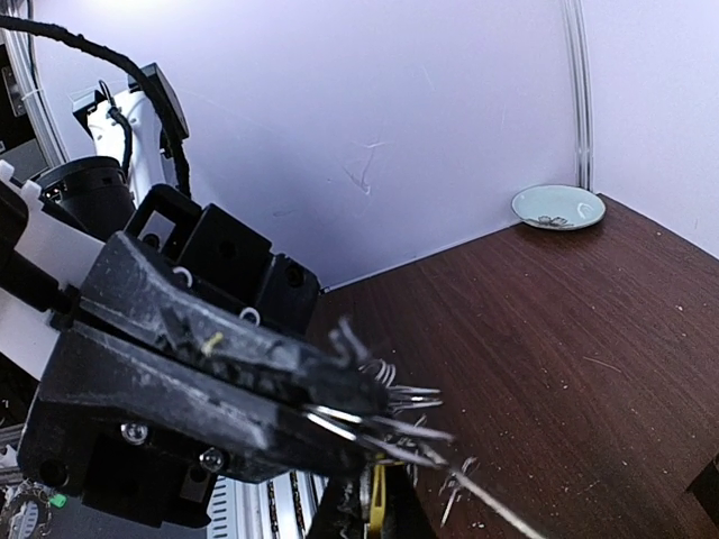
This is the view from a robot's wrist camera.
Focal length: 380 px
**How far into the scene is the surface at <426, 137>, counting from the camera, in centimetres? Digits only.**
67.3

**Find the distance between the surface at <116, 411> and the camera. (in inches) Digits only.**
2.1

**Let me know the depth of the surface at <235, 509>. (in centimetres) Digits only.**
35.5

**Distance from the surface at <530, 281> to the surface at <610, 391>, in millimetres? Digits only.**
237

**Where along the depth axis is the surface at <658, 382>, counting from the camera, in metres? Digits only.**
0.347

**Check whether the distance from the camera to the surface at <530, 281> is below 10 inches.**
Nope

